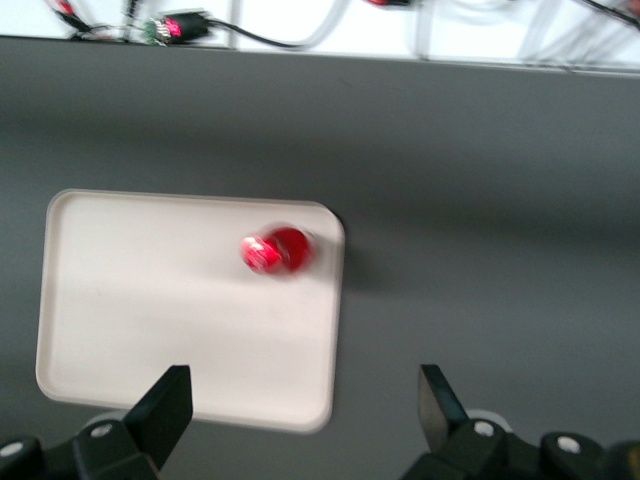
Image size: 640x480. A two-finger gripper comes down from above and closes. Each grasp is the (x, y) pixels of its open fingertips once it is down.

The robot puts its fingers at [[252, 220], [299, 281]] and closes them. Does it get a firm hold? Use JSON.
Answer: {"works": true}

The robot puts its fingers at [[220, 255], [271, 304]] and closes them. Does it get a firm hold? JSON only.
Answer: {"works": false, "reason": "misses"}

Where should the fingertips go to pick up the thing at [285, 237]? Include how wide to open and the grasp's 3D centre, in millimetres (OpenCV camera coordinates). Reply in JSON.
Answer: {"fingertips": [[249, 220], [298, 284]], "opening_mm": 81, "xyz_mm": [-51, 12, 386]}

